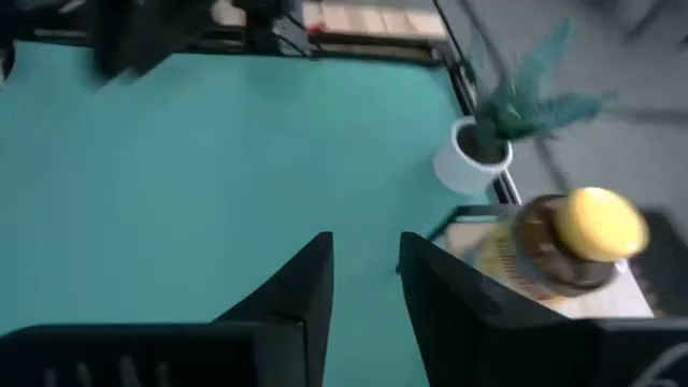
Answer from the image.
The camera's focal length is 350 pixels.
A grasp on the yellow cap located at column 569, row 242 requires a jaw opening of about 0.050 m.
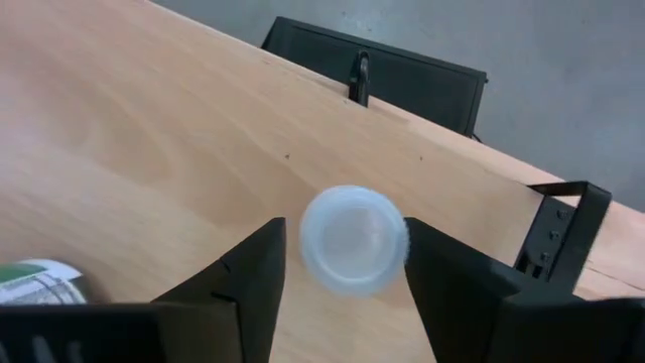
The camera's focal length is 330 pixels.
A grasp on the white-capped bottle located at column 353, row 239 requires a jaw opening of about 0.032 m.
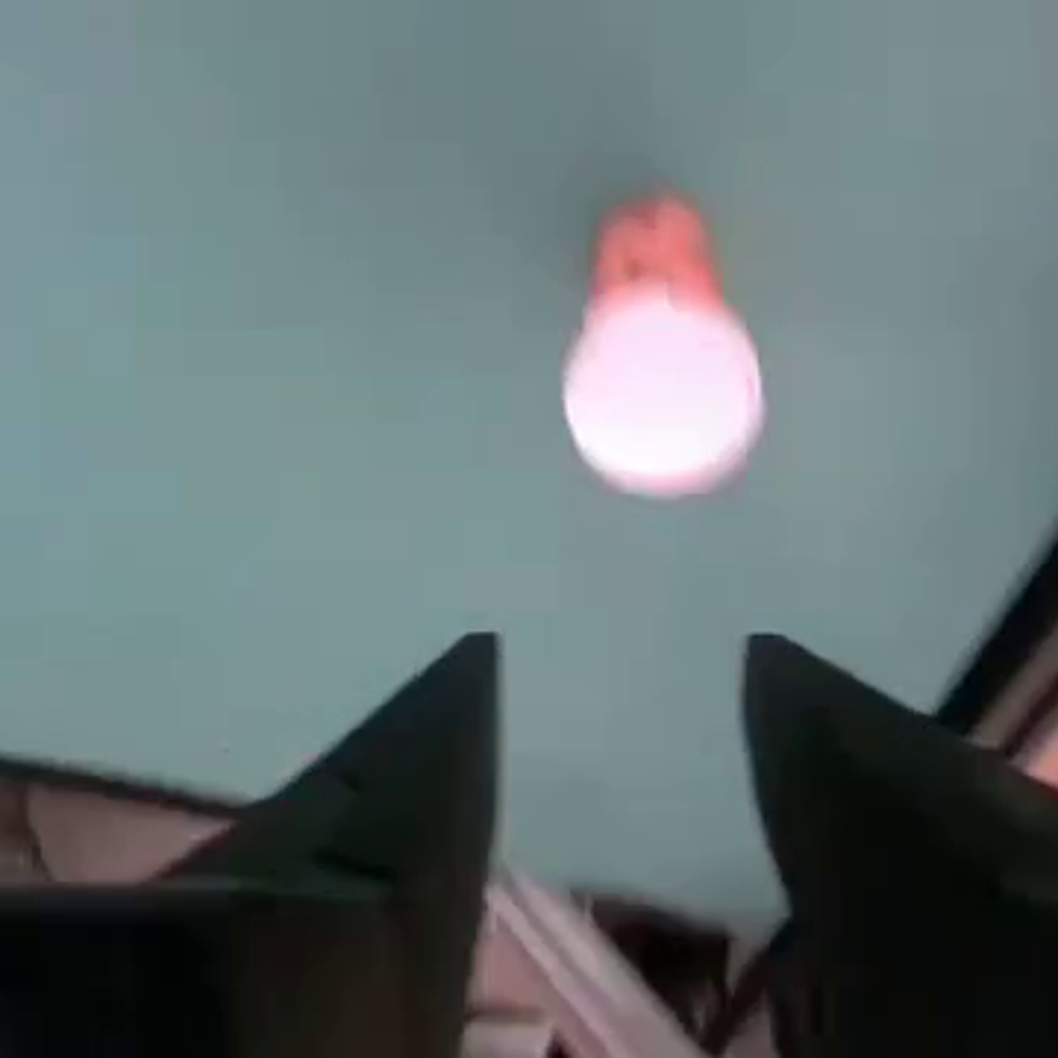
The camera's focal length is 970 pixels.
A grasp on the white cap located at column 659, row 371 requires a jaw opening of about 0.025 m.
